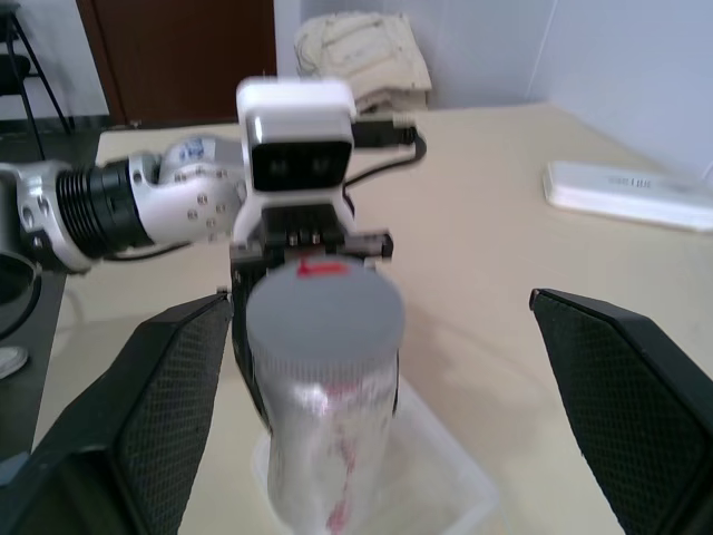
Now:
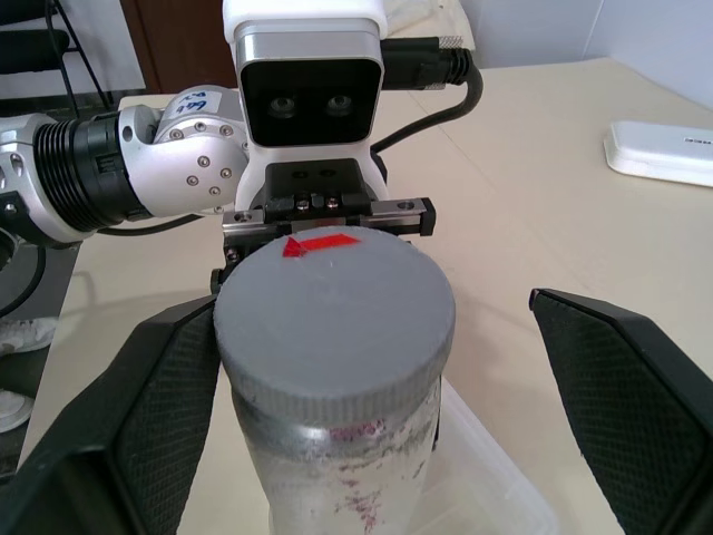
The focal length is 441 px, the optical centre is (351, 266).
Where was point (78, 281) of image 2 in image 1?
[67, 304]
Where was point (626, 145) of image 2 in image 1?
[560, 183]
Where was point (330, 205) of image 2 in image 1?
[314, 237]
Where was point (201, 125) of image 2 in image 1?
[201, 171]
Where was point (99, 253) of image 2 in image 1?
[90, 279]
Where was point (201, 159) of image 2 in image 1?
[200, 198]
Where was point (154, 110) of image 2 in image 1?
[155, 155]
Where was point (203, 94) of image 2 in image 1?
[199, 141]
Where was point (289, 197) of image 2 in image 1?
[282, 232]
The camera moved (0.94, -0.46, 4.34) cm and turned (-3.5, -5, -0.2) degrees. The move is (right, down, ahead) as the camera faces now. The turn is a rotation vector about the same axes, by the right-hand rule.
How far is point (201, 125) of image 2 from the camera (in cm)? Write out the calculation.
Match in image 1: (201, 171)
Lens distortion: small
Without the rotation = (201, 171) rotated by (3.5, 5, 0.2) degrees = (241, 145)
Shift in x = 241 - 201 = 40 px
Pixels from centre = 241 - 351 = -110 px
Depth = (focal length * move right - pixels from centre * move ahead) / shift = (441 * 0.94 - (-110) * 4.34) / 40 = (414.54 - (-477.4)) / 40 = 891.94 / 40 = 22.3 cm
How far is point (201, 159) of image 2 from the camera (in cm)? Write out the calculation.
Match in image 1: (200, 198)
Lens distortion: small
Without the rotation = (200, 198) rotated by (3.5, 5, 0.2) degrees = (241, 172)
Shift in x = 241 - 201 = 40 px
Pixels from centre = 241 - 351 = -110 px
Depth = (focal length * move right - pixels from centre * move ahead) / shift = (441 * 0.94 - (-110) * 4.34) / 40 = (414.54 - (-477.4)) / 40 = 891.94 / 40 = 22.3 cm
